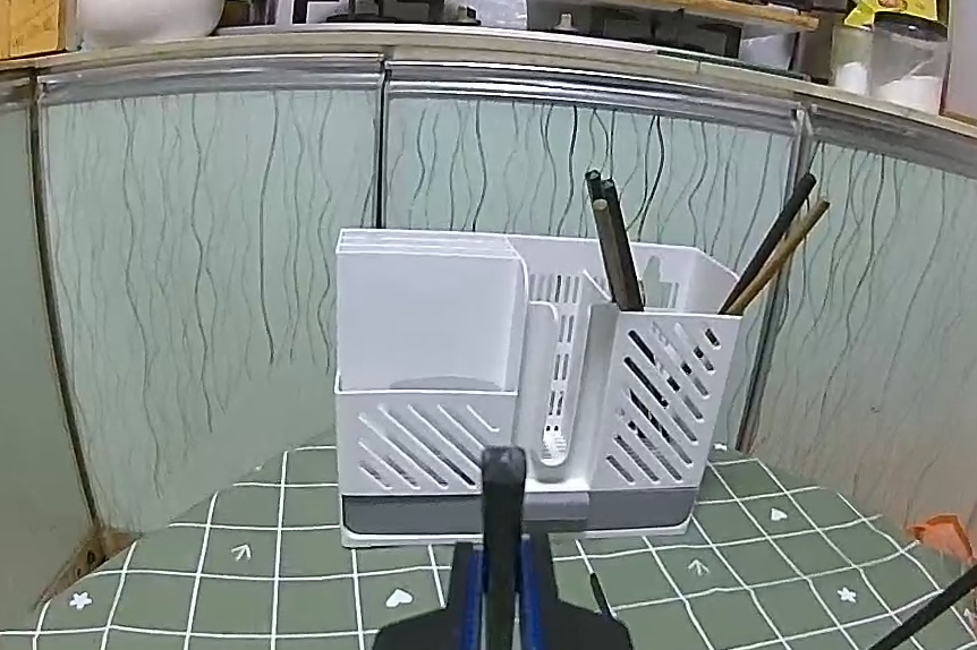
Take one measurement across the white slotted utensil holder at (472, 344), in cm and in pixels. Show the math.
True size ~ 23.9 cm
Edges: (336, 386), (724, 393)
Apparent size = sqrt((724 - 336)**2 + (393 - 386)**2) = 388 px
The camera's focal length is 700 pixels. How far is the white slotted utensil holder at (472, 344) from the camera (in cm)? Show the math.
Depth = focal length * true size / apparent size = 700 * 23.9 / 388 = 43.1 cm
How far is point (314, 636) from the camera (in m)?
0.359
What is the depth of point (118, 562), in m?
0.383
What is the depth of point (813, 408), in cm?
79.9
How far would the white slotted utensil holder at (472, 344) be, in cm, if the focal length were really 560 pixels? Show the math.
Depth = focal length * true size / apparent size = 560 * 23.9 / 388 = 34.5 cm
